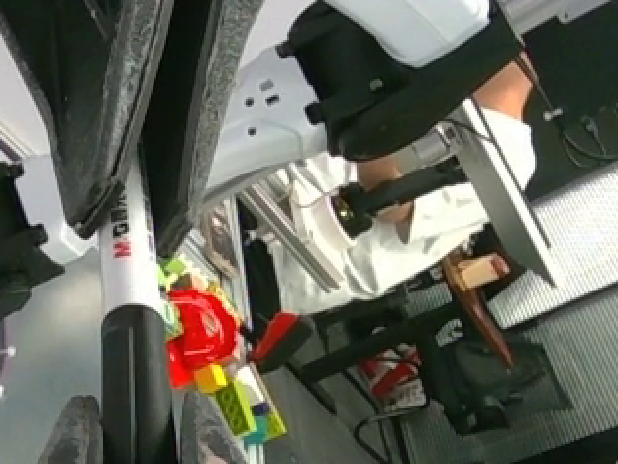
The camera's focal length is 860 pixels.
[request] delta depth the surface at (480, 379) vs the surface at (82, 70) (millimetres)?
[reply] 4269
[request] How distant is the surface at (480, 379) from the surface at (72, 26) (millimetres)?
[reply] 4420
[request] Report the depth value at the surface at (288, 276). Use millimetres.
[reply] 1639
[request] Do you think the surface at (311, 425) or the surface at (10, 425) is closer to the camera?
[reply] surface at (10, 425)
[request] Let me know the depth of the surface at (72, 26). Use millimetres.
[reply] 177
